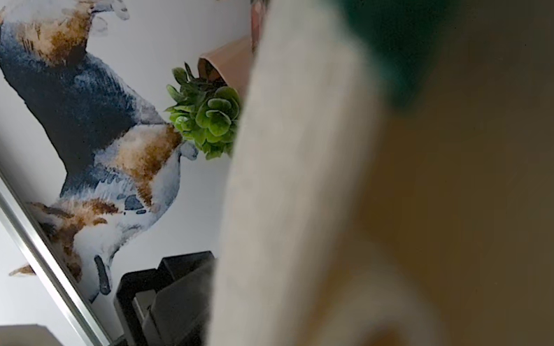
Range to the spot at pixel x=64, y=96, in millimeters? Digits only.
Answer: 597
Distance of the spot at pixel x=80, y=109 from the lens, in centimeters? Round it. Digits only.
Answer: 61
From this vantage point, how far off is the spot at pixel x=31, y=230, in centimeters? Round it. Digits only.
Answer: 60
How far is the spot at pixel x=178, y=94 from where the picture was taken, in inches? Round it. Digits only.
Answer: 21
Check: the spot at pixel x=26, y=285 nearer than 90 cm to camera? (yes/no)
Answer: Yes.
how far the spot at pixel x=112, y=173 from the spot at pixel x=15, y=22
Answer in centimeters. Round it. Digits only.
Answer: 22
